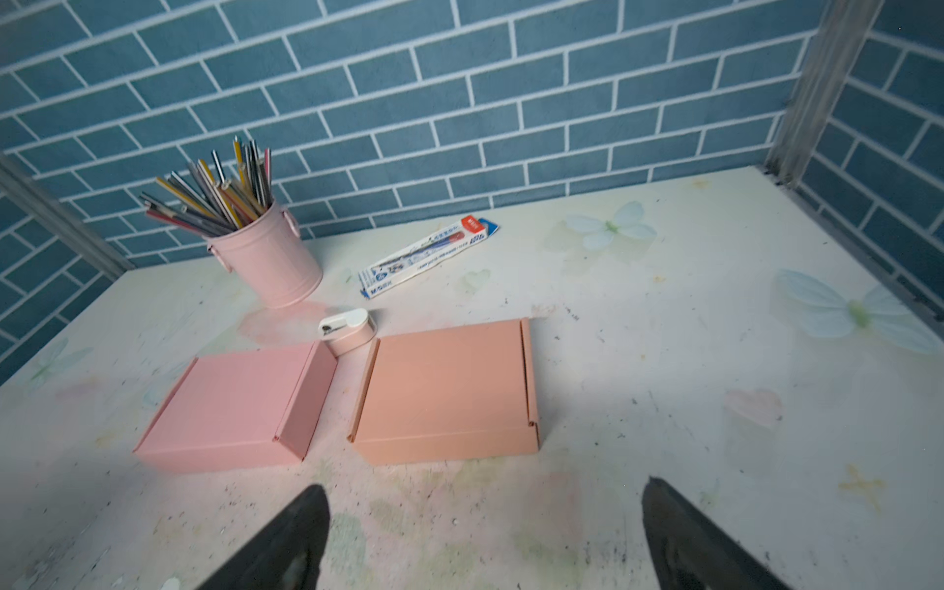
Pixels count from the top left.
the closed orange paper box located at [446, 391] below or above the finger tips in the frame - above
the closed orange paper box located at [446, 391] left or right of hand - left
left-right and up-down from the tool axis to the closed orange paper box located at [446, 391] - left by 26mm, down by 101mm
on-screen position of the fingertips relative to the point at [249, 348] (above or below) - below
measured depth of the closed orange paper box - 286mm
